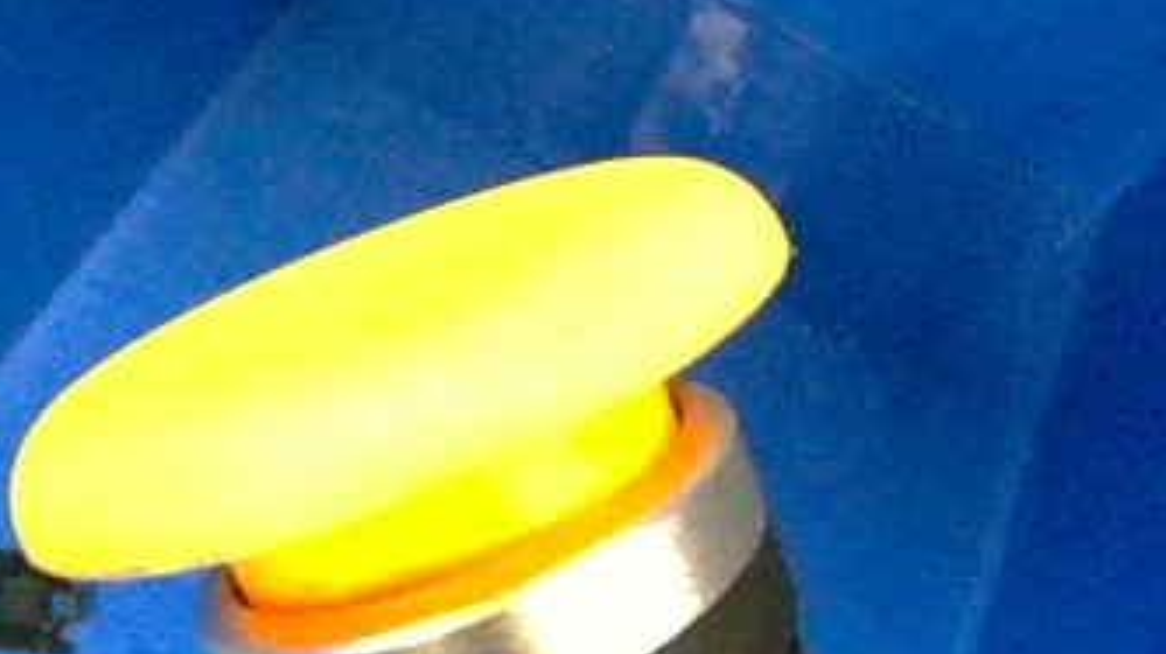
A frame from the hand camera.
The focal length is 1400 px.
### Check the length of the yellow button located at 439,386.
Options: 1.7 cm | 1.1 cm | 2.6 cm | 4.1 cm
4.1 cm

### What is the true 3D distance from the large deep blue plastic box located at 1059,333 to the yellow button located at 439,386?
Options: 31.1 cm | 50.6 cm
50.6 cm

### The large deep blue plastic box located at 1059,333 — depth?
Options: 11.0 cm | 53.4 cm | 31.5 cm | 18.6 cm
53.4 cm

